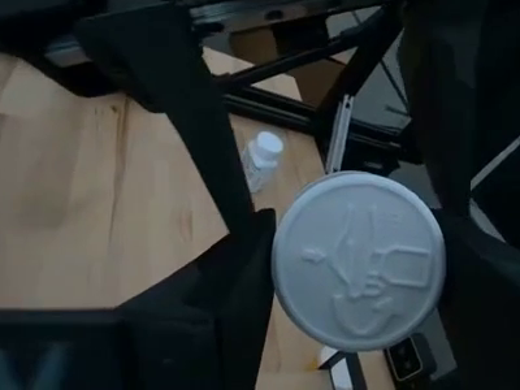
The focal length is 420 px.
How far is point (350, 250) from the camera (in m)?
0.091
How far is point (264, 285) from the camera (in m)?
0.089
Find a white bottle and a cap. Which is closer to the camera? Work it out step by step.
White bottle: at (264, 148), depth ≈ 57.0 cm
Cap: at (359, 242), depth ≈ 9.1 cm
Compare the depths: 9.1 < 57.0
Closer: cap
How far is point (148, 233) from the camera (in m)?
0.486
